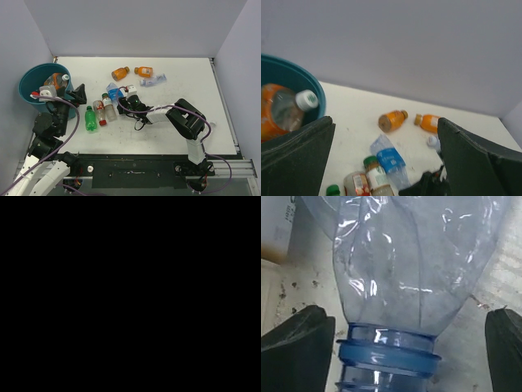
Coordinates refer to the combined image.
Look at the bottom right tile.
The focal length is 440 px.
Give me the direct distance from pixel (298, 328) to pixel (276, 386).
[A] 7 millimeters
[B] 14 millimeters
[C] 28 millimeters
C
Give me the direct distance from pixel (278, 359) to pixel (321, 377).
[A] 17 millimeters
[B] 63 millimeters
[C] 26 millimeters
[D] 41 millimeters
D
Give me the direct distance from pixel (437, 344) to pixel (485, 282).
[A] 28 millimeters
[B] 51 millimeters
A
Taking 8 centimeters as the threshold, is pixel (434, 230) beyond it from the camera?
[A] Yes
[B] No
A
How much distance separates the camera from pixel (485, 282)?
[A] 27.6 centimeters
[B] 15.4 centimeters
B
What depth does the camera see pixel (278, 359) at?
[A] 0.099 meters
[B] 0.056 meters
A
